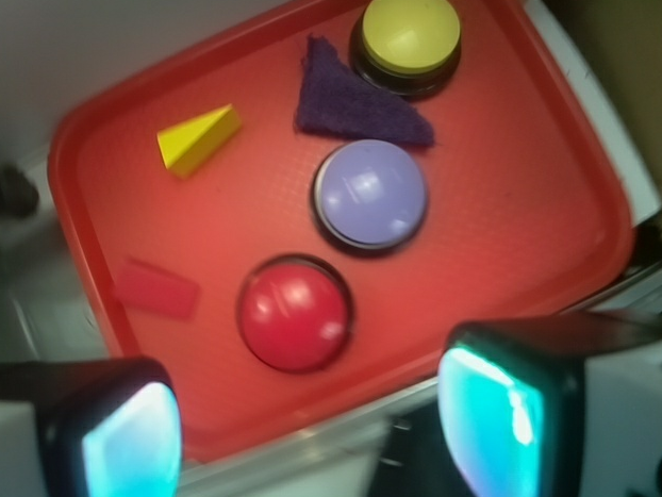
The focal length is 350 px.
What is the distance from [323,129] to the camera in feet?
0.876

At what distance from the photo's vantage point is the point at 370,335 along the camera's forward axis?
0.861ft

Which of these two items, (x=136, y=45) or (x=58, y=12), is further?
(x=136, y=45)

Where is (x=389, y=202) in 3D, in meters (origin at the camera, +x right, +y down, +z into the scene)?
(0.039, -0.031, 0.241)

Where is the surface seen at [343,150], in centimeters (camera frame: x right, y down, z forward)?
(0.9, -6.8, 24.3)

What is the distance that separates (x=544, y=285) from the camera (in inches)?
10.41

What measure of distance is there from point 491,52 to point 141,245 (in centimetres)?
32.5

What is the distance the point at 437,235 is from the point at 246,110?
0.594 ft

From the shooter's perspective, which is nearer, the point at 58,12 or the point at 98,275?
the point at 58,12

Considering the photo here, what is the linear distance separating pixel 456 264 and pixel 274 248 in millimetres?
138

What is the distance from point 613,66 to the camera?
27.5 centimetres

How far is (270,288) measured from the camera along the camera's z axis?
9.34 inches

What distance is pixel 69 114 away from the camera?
272 mm

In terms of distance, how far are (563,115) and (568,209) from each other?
7.5 centimetres

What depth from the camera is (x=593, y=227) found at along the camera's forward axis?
271 millimetres

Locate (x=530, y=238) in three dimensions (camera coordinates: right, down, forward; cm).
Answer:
(15.3, -0.7, 26.9)

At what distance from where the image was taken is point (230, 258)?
0.881 ft

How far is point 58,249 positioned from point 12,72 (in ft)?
0.457

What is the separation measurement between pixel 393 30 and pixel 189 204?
20.1 cm

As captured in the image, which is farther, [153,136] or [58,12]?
[153,136]

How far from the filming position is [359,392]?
0.251 m
